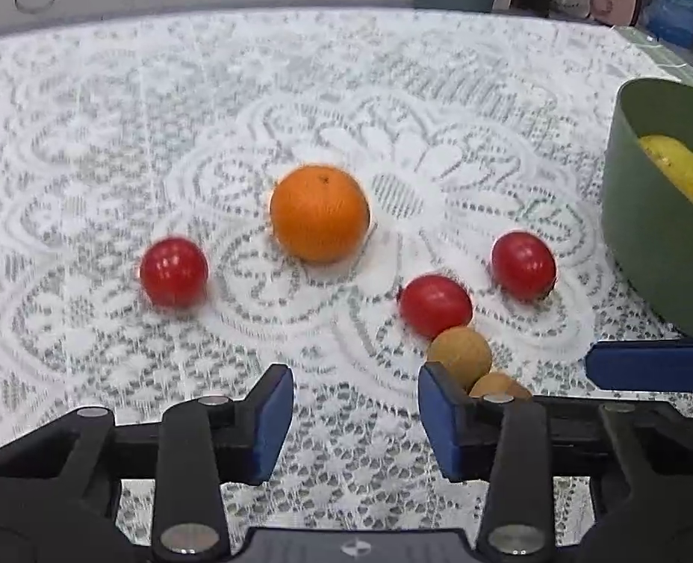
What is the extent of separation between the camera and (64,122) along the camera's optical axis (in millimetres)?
327

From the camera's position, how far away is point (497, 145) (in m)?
0.369

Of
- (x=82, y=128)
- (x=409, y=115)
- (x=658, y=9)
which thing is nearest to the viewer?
(x=82, y=128)

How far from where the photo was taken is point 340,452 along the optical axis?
0.207 metres

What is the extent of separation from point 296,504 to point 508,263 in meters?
0.150

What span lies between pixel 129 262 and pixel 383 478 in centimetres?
15.3

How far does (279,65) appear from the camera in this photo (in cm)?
41.1

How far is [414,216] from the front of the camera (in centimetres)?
30.4

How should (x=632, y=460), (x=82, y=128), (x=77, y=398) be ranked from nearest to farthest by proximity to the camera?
(x=632, y=460) → (x=77, y=398) → (x=82, y=128)

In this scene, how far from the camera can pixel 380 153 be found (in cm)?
34.1

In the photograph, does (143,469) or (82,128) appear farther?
(82,128)

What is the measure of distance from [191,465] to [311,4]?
1.784 m

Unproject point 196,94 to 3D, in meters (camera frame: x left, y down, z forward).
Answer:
(0.106, -0.130, 0.367)

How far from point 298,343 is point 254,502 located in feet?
0.241

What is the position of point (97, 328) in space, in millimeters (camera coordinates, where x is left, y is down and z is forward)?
(108, 22, 226)

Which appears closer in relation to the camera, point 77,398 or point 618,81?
point 77,398

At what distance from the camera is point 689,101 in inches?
12.50

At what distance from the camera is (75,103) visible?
34.4cm

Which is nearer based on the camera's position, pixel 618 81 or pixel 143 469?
pixel 143 469

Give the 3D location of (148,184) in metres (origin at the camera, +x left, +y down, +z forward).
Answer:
(0.111, -0.053, 0.296)

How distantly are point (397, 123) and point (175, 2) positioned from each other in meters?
1.418

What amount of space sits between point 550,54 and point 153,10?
4.471ft

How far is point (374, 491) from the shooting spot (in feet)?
0.643
